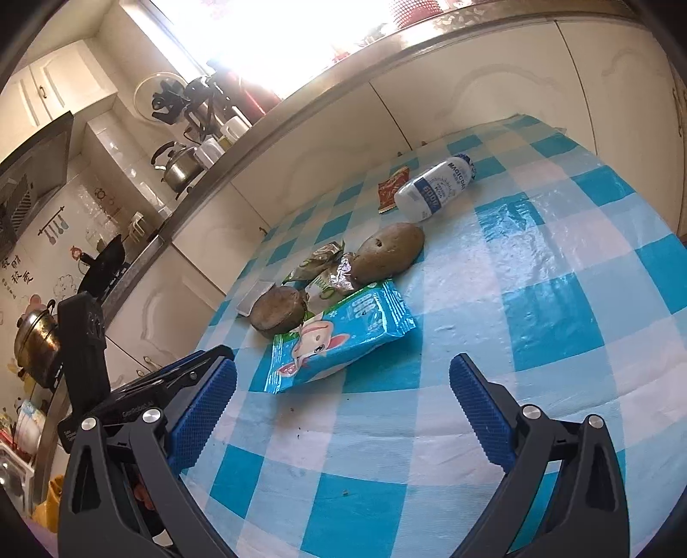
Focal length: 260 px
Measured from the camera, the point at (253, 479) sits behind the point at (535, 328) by 29 mm.
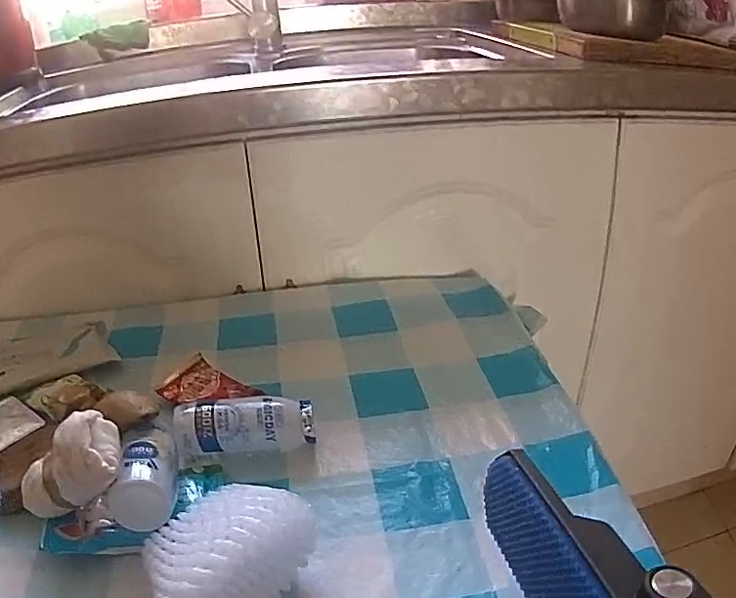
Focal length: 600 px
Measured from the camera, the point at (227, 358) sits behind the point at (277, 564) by 232 mm.
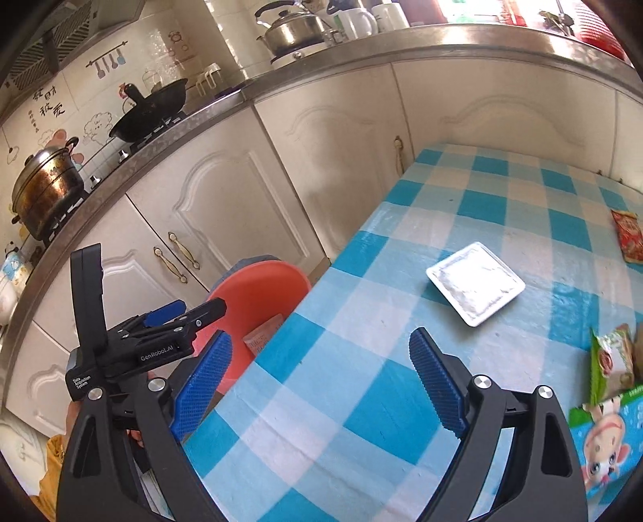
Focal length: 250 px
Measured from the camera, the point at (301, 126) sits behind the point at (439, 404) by 471 mm.
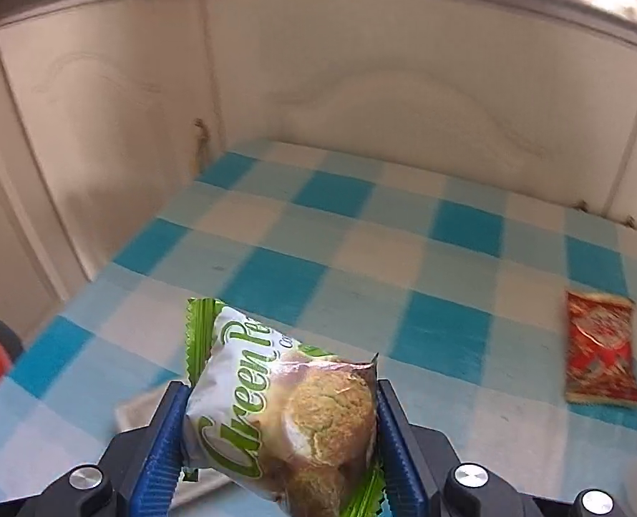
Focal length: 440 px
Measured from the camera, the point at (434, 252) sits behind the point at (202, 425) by 212 mm.
